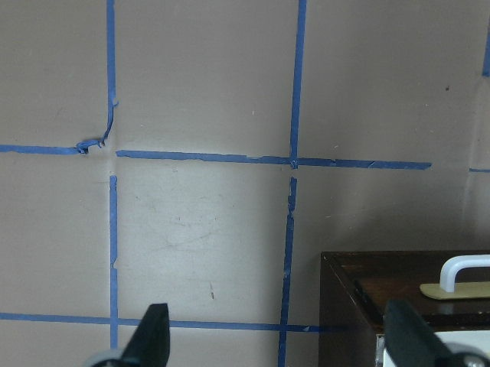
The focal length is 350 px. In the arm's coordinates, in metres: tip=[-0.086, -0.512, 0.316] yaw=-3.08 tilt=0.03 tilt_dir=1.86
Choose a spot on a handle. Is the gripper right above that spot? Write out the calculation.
Handle: pixel (458, 263)
Going straight down, the gripper lands at: (254, 195)
Offset right in the picture ≈ 0.188 m
Offset up in the picture ≈ -0.042 m
Picture right, in the arm's axes = (cos(yaw), sin(yaw)) = (cos(-3.08), sin(-3.08)) = (-0.998, -0.062)
Picture up, in the arm's axes = (-sin(yaw), cos(yaw)) = (0.062, -0.998)
Move = offset right × picture right + offset up × picture up = 0.188 × (-0.998, -0.062) + (-0.042) × (0.062, -0.998) = (-0.190, 0.030) m
Goal = tip + move = (-0.086, -0.512) + (-0.190, 0.030) = (-0.276, -0.482) m
Distance to move = √((-0.190)² + 0.030²) = 0.192 m
Lined up (within 0.02 m)? 0.192 ≥ 0.02, so no
